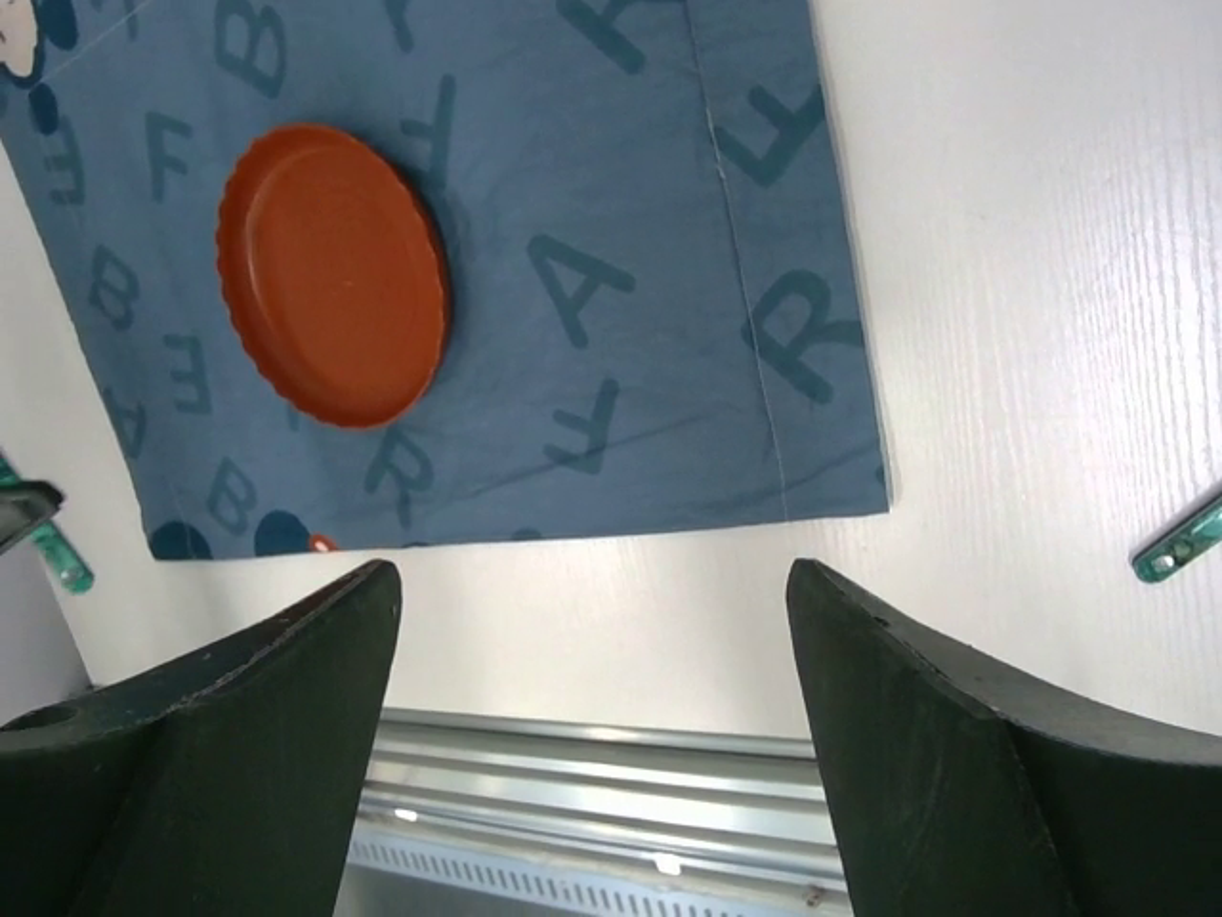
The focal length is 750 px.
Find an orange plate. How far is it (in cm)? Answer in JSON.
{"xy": [329, 253], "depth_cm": 44.7}
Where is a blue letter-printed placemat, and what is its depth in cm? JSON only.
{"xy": [621, 163], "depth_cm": 35.8}
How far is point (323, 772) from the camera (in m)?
0.107
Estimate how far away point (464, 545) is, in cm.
47.8
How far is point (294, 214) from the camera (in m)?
0.447
